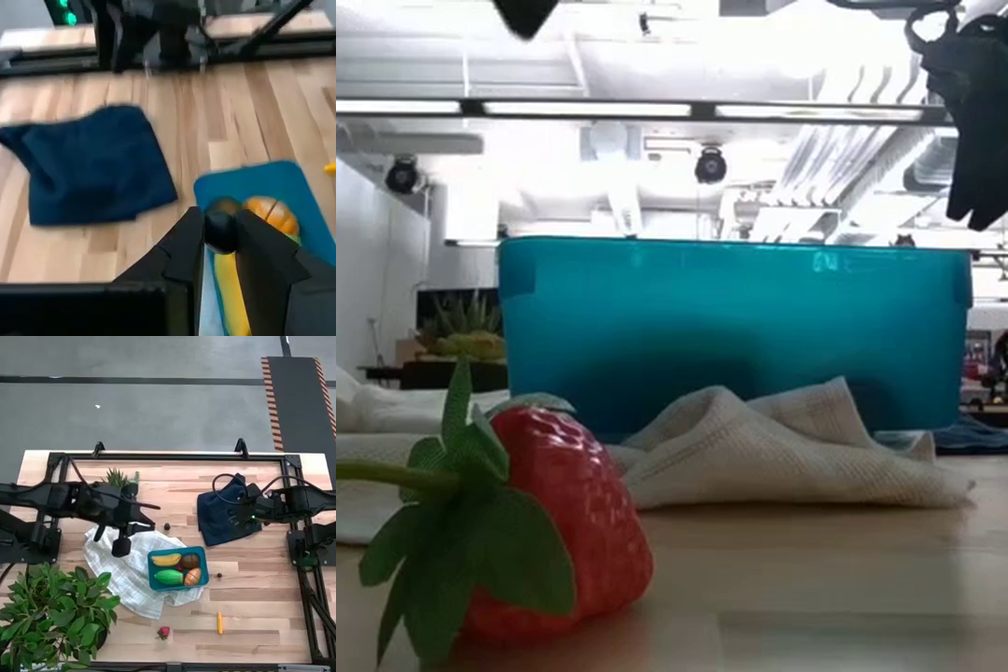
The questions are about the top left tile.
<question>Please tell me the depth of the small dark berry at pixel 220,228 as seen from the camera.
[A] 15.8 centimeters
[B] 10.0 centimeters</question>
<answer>[B]</answer>
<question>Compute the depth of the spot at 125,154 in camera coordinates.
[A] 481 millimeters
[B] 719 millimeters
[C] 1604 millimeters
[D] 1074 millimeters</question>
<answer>[A]</answer>
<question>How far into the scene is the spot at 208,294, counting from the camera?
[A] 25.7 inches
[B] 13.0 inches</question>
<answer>[B]</answer>
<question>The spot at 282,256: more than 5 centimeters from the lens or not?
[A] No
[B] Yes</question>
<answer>[B]</answer>
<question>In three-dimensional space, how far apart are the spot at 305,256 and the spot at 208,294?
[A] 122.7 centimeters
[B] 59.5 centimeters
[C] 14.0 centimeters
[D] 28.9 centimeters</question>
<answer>[D]</answer>
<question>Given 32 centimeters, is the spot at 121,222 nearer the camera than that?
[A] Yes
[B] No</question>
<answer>[B]</answer>
